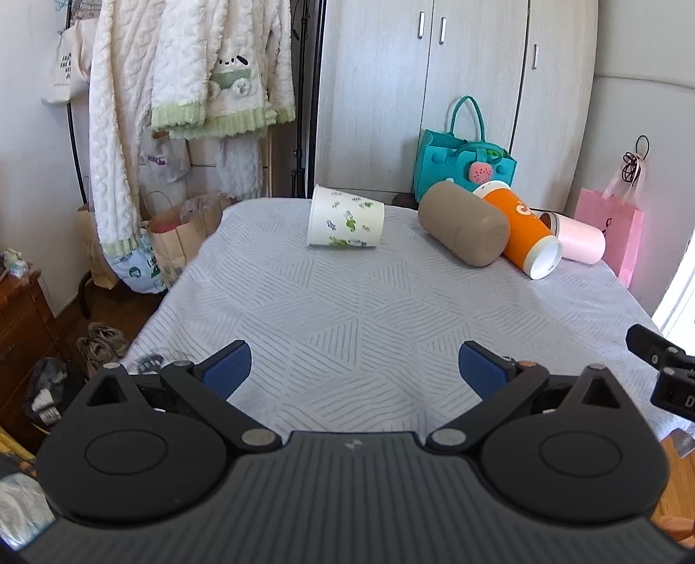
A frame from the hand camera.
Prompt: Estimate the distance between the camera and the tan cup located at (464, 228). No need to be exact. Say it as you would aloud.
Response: thirty-four centimetres

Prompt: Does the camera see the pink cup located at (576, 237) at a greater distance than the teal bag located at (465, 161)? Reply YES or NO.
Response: NO

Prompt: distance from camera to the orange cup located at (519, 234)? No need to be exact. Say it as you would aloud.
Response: thirty-six centimetres

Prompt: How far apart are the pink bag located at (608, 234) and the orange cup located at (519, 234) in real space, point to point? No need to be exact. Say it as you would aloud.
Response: seventy-nine centimetres

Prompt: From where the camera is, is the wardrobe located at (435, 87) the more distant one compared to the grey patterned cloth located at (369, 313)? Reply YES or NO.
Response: YES

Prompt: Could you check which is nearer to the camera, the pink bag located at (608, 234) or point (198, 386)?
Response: point (198, 386)

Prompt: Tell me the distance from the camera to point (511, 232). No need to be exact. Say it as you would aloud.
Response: thirty-seven centimetres

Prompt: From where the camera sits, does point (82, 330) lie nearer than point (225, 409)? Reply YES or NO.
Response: NO

